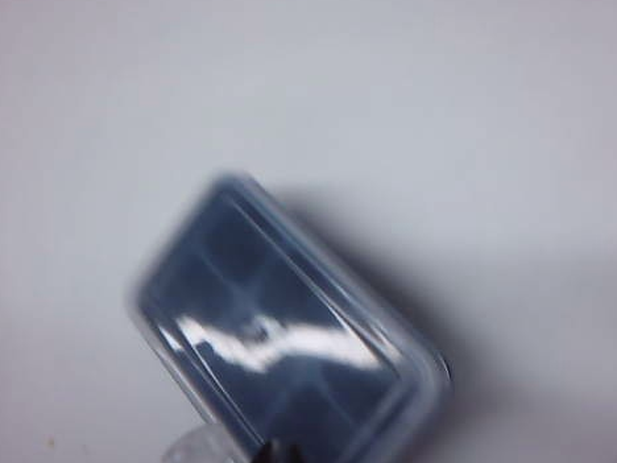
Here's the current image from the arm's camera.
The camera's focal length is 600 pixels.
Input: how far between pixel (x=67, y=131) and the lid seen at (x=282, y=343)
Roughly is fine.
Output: 20 centimetres.
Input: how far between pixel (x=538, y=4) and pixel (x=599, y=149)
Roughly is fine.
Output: 6 centimetres.
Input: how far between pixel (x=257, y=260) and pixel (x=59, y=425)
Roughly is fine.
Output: 15 centimetres.
